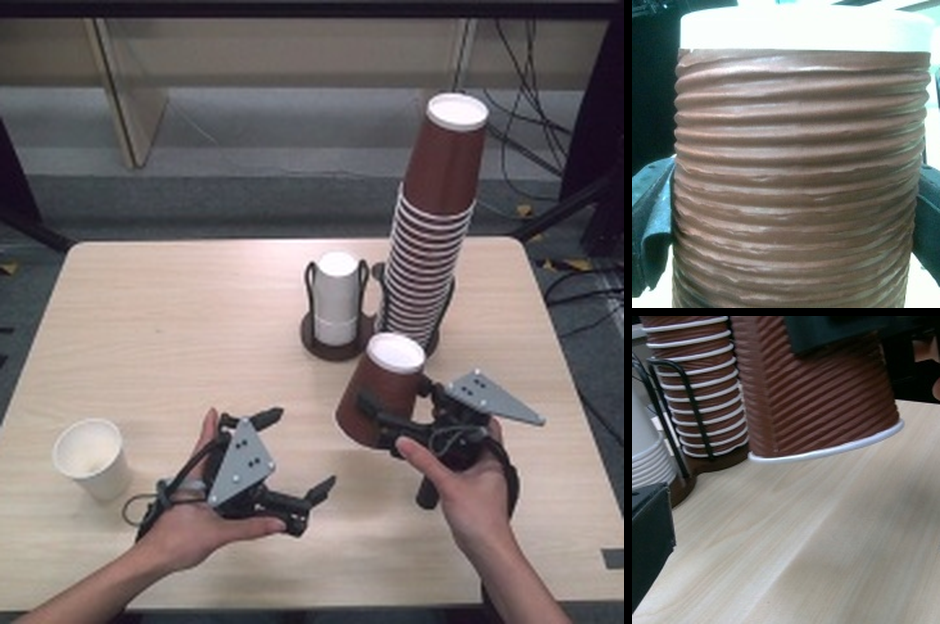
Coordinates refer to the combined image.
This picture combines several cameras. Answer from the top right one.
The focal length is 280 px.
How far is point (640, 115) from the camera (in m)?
1.365
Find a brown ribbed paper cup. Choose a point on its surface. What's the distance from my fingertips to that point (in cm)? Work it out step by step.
Where the fingertips would meet: pixel (780, 170), depth ≈ 11.2 cm
Brown ribbed paper cup: pixel (800, 179), depth ≈ 5.7 cm
Ahead = object depth - fingertip depth = 5.7 - 11.2 = -5.5 cm
Right of the fingertips ≈ 0.0 cm
Down from the fingertips ≈ -0.1 cm
Straight-line distance = √(ahead² + right² + down²) = √((-5.5)² + 0.0² + (-0.1)²) = 5.5 cm
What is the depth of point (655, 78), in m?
1.388
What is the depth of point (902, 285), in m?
0.075
